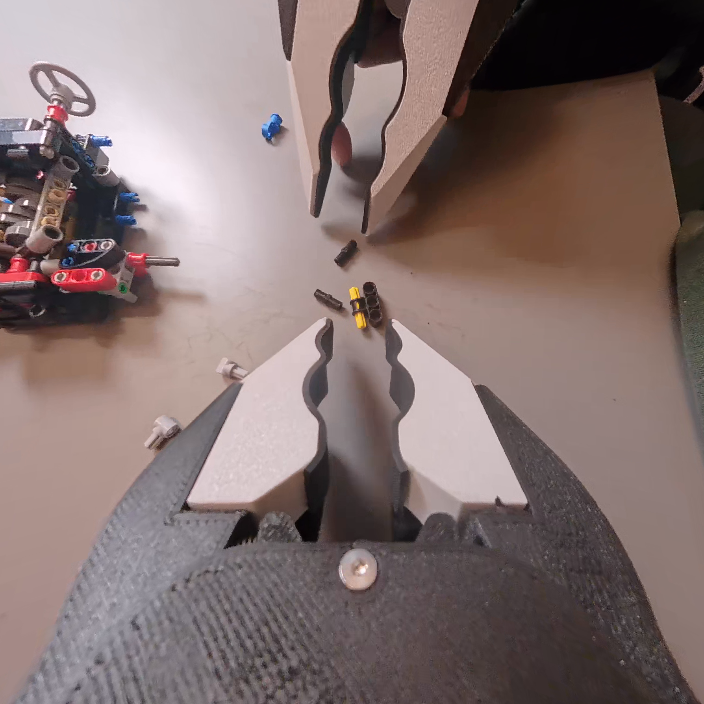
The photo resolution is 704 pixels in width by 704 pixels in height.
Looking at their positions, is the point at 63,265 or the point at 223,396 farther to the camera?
the point at 63,265

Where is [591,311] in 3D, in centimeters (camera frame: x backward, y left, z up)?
(-17.3, -13.3, 2.2)

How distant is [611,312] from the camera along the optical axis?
172 mm

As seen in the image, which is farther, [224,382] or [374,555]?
[224,382]

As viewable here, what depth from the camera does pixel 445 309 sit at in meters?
0.17

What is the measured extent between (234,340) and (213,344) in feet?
0.04

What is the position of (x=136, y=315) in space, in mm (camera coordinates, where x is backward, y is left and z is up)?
(-172, 114, 19)

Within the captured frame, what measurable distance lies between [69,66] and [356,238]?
237 millimetres

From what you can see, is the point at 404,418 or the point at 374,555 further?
the point at 404,418

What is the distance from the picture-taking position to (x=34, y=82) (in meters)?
0.15

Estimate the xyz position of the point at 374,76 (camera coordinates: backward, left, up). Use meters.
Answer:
(-0.222, -0.016, 0.193)

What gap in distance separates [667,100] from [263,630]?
47.7 centimetres

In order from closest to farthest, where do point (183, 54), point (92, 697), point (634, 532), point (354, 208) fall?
1. point (92, 697)
2. point (634, 532)
3. point (354, 208)
4. point (183, 54)

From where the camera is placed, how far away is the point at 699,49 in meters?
0.34

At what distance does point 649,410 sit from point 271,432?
0.19m

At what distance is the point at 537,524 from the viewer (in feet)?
0.20

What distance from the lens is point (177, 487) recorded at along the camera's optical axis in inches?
2.64

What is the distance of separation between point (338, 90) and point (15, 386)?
0.21 m

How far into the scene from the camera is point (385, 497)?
0.15 m

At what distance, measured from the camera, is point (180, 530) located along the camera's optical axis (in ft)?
0.20

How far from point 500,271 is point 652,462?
12.1 cm

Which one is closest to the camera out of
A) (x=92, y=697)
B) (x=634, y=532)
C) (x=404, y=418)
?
(x=92, y=697)

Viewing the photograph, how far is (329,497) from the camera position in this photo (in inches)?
5.77
